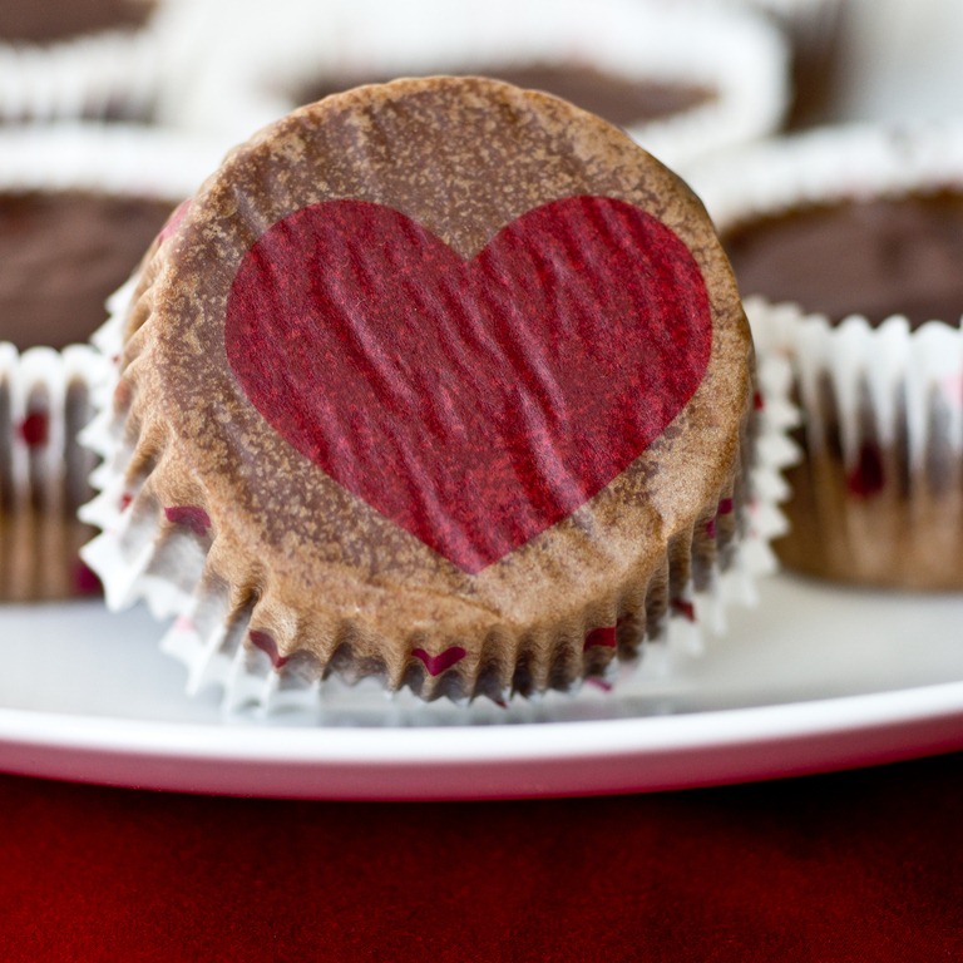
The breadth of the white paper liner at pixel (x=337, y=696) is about 4.6 cm.
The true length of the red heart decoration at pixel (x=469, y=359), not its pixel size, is 3.1 cm.
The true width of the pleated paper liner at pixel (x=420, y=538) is 4.5 cm.
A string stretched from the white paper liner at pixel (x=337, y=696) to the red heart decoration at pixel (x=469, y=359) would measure 2.5 cm.
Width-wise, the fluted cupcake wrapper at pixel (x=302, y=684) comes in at 4.6 cm.
